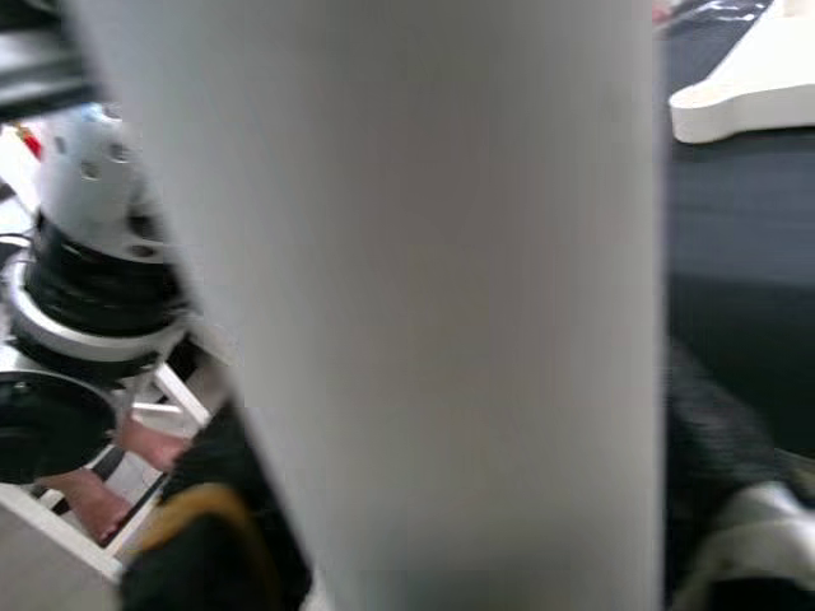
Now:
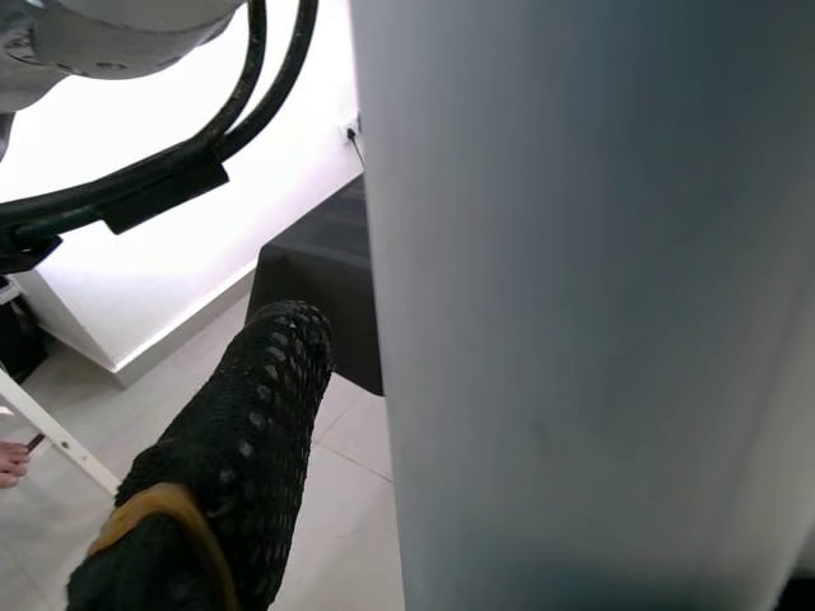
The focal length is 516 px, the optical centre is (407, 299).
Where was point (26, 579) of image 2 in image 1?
hidden
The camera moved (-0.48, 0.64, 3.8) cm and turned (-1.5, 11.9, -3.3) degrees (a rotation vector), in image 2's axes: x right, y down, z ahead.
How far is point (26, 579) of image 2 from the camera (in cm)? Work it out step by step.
Same point in image 1: hidden, so can't triangulate
Estimated depth ≈ 86.2 cm
